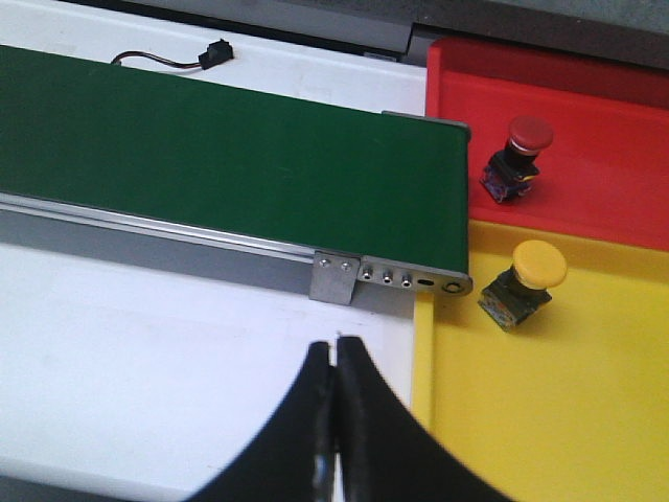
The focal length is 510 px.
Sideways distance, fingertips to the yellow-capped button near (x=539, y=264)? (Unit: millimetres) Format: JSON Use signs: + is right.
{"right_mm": 141}

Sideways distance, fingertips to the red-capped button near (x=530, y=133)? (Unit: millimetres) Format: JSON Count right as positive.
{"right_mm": 162}

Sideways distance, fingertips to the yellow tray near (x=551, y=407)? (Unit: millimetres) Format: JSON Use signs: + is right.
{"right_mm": 157}

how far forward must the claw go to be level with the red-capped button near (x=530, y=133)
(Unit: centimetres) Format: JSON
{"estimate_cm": 34.1}

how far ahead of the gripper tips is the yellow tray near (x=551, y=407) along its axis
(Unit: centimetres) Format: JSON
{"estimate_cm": 21.6}

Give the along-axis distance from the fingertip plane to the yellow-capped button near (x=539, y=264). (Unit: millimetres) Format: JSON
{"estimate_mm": 235}

